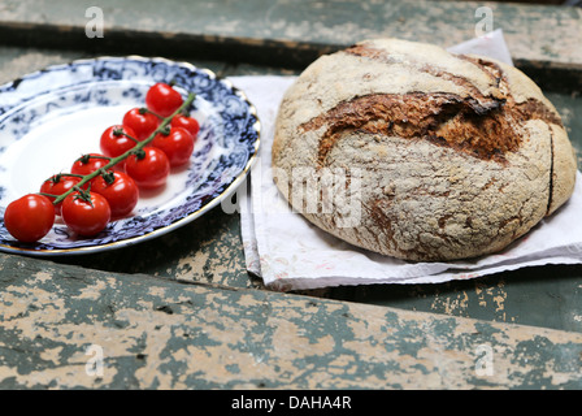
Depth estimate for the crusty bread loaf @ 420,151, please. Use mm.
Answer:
around 560 mm
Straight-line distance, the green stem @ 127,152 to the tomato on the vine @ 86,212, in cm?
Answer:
around 6.7 cm
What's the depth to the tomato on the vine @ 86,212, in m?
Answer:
around 0.552 m
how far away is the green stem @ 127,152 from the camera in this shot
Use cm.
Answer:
around 60.1 cm
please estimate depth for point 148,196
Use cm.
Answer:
around 61.7 cm
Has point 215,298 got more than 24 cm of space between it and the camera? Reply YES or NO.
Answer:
YES
